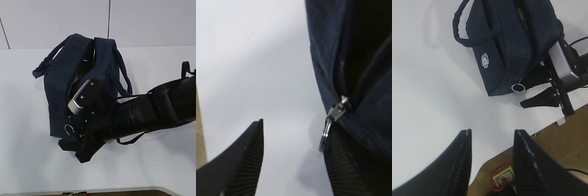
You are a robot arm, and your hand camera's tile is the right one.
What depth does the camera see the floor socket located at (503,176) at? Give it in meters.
1.245 m
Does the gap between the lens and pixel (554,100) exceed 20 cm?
Yes
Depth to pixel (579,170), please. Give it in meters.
1.312 m
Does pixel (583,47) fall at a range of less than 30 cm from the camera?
No
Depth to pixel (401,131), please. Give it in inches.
17.8 in
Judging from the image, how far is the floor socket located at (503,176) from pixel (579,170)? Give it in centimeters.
49.6 cm
